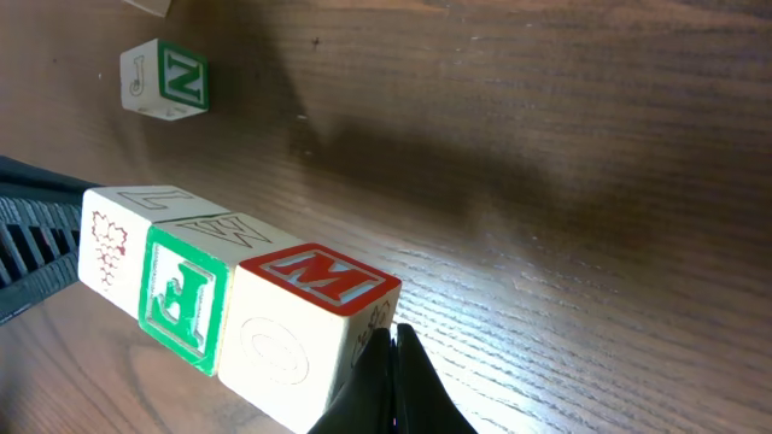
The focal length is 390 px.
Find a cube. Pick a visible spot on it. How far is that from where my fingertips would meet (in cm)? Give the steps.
Where the fingertips would meet: at (381, 359), depth ≈ 9.5 cm
Cube: at (164, 89), depth ≈ 19.0 cm
Ahead = object depth − fingertip depth = 19.0 − 9.5 = 9.5 cm
Right of the fingertips ≈ -10.6 cm
Down from the fingertips ≈ -9.6 cm
Distance = √(ahead² + right² + down²) = √(9.5² + (-10.6)² + (-9.6)²) = 17.2 cm
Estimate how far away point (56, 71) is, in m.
0.282
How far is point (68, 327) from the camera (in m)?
0.275
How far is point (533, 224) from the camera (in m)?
0.141
